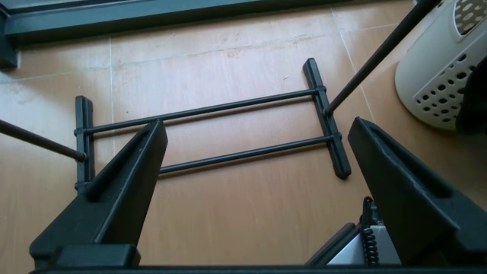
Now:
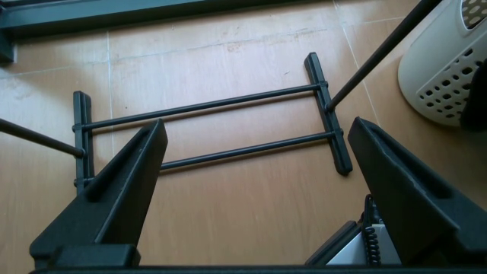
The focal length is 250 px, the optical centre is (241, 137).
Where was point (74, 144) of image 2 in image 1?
[75, 148]
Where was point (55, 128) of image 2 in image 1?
[57, 132]
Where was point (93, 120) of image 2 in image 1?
[95, 124]
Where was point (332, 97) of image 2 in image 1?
[330, 101]
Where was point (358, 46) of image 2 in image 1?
[356, 52]
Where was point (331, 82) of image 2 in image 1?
[329, 87]
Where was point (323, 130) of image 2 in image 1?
[321, 134]
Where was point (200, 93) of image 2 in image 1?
[200, 97]
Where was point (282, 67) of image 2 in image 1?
[281, 72]
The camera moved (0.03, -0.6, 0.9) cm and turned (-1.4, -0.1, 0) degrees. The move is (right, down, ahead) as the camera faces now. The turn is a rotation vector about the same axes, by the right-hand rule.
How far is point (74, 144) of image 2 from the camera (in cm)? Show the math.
In image 1: (75, 148)
Lens distortion: small
Without the rotation = (75, 148) rotated by (1.4, 0.1, 0) degrees = (76, 142)
Parallax in x = 76 - 74 = 2 px, too small to triangulate
Depth ≈ 75.5 cm
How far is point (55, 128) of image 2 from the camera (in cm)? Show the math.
In image 1: (57, 132)
Lens distortion: small
Without the rotation = (57, 132) rotated by (1.4, 0.1, 0) degrees = (58, 126)
Parallax in x = 58 - 55 = 3 px, too small to triangulate
Depth ≈ 76.8 cm
